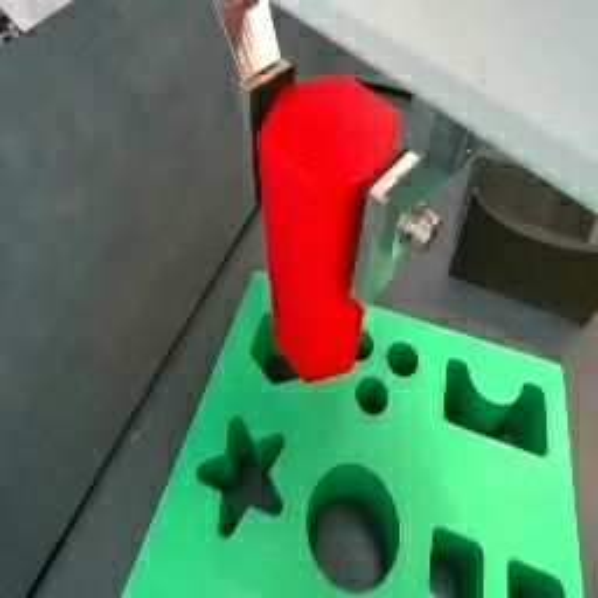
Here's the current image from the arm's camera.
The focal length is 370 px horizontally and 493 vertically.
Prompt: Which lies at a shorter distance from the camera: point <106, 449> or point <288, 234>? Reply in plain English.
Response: Point <288, 234> is the nearer one.

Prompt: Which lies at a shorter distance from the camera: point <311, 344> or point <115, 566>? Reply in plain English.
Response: Point <311, 344> is the nearer one.

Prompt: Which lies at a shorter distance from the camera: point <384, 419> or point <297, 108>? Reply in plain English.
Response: Point <297, 108> is the nearer one.

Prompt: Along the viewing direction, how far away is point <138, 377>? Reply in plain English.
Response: Looks like 30.3 centimeters.

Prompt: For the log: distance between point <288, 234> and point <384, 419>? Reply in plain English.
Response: My estimate is 14.4 centimeters.

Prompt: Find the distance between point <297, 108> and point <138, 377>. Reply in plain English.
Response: My estimate is 23.9 centimeters.

